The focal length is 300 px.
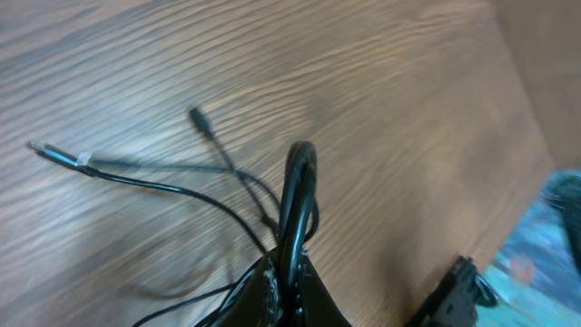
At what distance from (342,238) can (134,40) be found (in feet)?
1.014

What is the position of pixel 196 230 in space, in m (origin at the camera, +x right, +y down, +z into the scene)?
(-0.091, 0.064, 0.284)

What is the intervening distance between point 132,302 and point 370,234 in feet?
0.905

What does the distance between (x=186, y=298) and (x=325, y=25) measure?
35.9 centimetres

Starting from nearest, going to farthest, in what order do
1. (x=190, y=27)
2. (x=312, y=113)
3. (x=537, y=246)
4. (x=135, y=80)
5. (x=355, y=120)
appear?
(x=135, y=80)
(x=190, y=27)
(x=312, y=113)
(x=355, y=120)
(x=537, y=246)

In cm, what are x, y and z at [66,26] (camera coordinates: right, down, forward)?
(-19.4, -11.9, 25.2)

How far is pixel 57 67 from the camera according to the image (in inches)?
9.67

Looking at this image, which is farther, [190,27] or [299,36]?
[299,36]

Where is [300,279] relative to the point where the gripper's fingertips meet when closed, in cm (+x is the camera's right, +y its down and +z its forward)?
(0.3, -0.5, -2.2)

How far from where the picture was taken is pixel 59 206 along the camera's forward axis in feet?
0.774

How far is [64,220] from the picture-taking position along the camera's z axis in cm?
23.7

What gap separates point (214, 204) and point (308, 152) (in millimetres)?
215

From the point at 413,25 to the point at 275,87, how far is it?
0.290 meters

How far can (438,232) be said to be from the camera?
0.447m

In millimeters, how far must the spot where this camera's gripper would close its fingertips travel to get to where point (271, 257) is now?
11

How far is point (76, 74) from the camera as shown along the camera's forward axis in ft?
0.825

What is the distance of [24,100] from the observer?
23.3 centimetres

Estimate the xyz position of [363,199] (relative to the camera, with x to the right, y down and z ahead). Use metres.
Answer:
(0.094, 0.046, 0.386)

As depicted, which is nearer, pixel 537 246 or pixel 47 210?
pixel 47 210

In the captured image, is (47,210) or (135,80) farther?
(135,80)

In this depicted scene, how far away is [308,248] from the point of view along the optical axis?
1.112 ft

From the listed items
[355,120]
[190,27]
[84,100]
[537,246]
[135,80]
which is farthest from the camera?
[537,246]

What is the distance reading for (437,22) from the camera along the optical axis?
1.672 ft

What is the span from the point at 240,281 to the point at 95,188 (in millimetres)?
158

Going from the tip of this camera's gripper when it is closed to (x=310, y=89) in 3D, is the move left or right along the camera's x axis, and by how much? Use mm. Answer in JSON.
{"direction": "right", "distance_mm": 25}

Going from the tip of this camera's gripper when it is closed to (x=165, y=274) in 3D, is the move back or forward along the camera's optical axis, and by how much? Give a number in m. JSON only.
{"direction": "forward", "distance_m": 0.171}

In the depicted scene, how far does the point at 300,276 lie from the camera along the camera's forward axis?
76mm
